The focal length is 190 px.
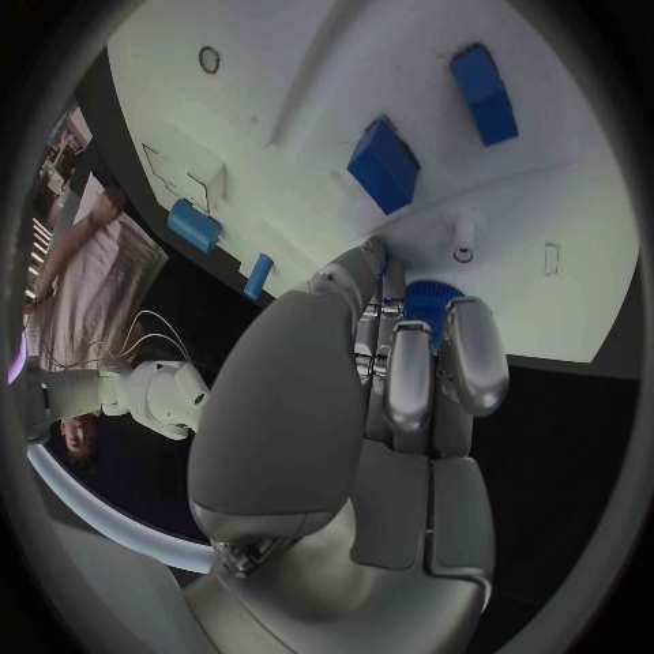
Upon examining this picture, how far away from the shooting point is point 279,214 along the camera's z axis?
0.424ft

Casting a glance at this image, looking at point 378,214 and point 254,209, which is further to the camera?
point 254,209

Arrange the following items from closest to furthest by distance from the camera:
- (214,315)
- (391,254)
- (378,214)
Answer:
(378,214)
(391,254)
(214,315)

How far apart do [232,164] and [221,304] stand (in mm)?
700

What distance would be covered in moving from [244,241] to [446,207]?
205 millimetres

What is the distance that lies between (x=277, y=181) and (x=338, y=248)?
5.8 centimetres

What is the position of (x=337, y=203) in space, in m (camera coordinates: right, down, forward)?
(0.004, -0.055, 0.095)

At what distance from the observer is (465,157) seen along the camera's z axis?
0.139 feet

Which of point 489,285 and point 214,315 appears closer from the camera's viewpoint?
point 489,285

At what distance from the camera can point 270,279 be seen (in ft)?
0.767

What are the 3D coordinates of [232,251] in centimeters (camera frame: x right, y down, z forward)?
(-14.2, -8.9, 24.0)

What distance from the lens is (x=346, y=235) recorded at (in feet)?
0.381

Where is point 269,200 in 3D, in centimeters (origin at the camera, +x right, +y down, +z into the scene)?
(-4.4, -7.4, 12.0)

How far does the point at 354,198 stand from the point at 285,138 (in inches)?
1.70

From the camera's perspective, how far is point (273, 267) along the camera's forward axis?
19.4 centimetres

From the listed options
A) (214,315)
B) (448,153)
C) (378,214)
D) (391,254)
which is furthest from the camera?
(214,315)

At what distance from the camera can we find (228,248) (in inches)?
9.43

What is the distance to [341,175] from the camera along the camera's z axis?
7.7 cm

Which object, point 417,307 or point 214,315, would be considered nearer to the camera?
point 417,307

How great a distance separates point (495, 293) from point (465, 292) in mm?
22

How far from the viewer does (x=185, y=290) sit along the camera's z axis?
25.08 inches

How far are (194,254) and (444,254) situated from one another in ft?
1.845

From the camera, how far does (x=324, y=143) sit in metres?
0.065
